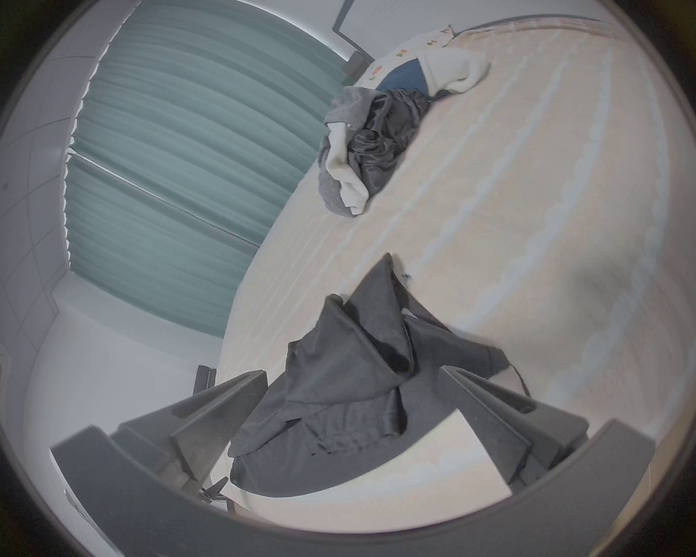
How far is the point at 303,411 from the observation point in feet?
0.698

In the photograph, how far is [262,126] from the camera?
3.564ft

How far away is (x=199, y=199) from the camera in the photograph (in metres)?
1.261

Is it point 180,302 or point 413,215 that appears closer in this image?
point 413,215

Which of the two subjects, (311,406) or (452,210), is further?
(311,406)

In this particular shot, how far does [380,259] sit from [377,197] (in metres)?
0.135

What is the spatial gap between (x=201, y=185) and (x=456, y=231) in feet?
5.968

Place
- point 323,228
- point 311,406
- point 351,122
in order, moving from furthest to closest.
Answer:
point 323,228, point 351,122, point 311,406

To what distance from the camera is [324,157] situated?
1.077 ft

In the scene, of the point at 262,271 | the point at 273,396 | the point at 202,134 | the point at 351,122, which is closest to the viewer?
the point at 351,122

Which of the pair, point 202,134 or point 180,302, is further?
point 180,302

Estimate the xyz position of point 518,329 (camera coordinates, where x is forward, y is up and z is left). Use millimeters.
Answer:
(94, -33, -112)

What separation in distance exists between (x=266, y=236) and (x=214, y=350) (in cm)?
200.5

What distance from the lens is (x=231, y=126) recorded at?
1010 mm

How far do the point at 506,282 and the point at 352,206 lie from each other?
25.0 centimetres

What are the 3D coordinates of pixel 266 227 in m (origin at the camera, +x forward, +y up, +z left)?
(1.580, 0.464, 0.730)

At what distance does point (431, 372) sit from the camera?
0.125m

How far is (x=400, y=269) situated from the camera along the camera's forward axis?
0.199 metres

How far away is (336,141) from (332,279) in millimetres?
222

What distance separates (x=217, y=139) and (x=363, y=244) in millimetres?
1610

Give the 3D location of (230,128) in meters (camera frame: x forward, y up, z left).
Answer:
(1.020, 1.113, 0.871)

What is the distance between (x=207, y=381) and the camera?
1773 mm

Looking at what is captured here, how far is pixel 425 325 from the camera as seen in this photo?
0.145 meters
